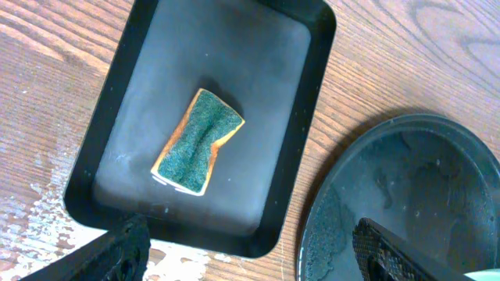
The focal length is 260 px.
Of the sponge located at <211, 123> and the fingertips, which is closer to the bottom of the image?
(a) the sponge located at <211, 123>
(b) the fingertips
b
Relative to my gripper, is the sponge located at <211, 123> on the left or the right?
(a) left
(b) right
a
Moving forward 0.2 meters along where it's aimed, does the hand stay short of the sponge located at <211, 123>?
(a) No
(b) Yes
a
